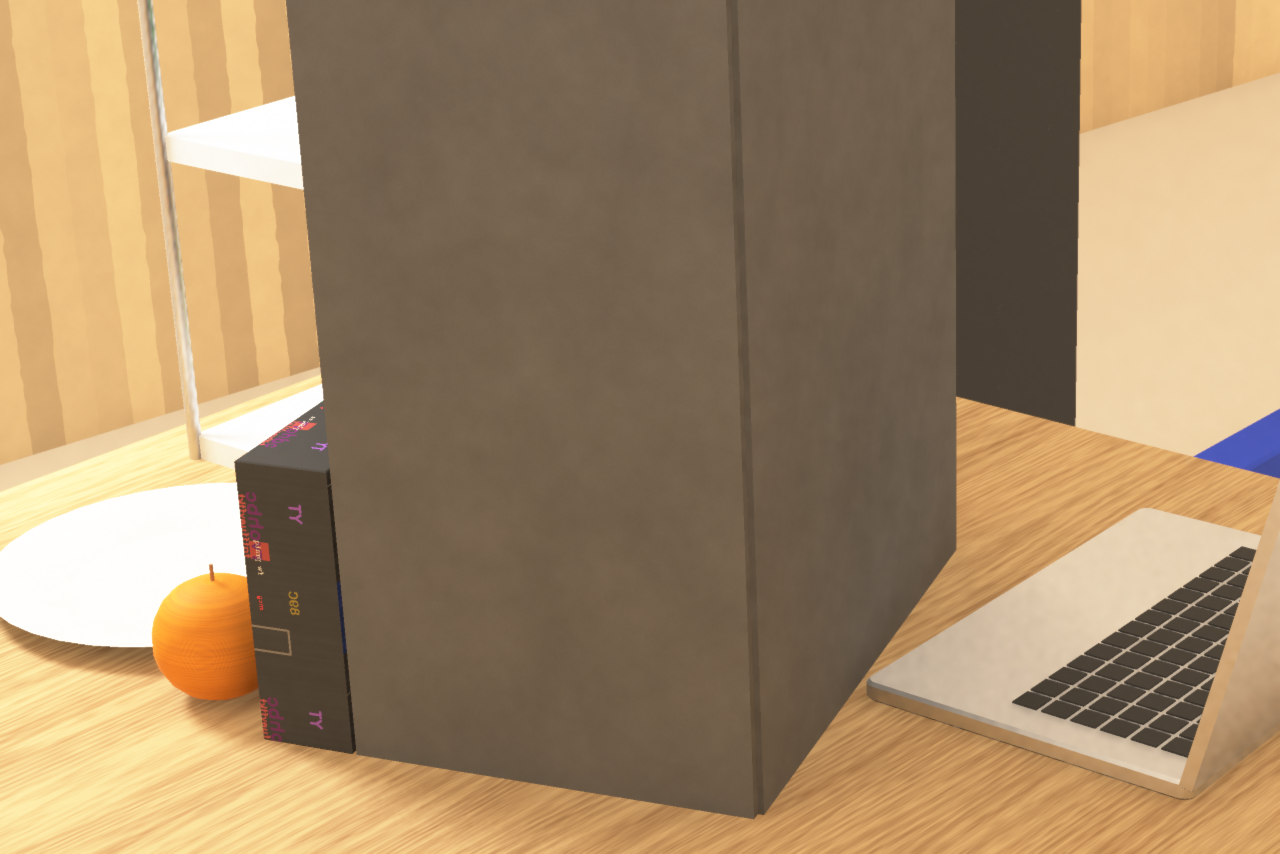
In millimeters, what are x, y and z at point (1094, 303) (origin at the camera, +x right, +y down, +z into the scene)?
(815, -222, 4776)

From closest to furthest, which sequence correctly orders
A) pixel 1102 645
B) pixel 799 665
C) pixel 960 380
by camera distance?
pixel 799 665 < pixel 1102 645 < pixel 960 380

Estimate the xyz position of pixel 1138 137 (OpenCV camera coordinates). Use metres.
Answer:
(1.088, -0.632, 5.810)

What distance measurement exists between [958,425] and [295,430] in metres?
0.608

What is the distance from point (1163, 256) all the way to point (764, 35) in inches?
150.92

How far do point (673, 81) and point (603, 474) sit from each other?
215 mm

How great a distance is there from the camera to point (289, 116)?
1.888 metres

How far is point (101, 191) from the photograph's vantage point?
4274mm

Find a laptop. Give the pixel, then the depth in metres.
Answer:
[1119, 655], 1.544 metres

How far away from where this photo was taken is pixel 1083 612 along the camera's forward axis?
63.02 inches

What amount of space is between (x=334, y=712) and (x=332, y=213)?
0.294 meters

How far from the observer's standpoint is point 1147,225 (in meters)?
5.202

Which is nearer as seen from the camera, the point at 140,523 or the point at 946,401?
the point at 946,401

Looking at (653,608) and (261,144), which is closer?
(653,608)

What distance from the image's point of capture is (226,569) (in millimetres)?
1739

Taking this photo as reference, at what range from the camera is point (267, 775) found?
148.0 cm

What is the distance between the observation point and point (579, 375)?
1355mm

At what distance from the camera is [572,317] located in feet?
4.413
